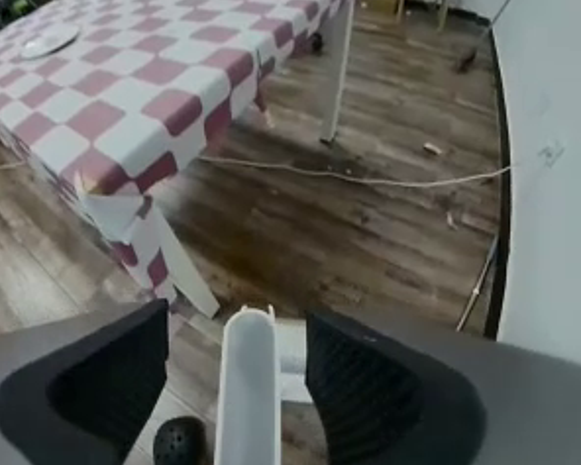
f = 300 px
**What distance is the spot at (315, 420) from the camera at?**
0.82 m

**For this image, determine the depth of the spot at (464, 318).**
0.96 m

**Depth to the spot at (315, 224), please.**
1.12 m

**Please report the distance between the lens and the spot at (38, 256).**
0.99 m

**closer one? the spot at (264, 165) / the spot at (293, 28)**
the spot at (293, 28)

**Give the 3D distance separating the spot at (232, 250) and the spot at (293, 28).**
0.77 m

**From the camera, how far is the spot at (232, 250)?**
1.06 m

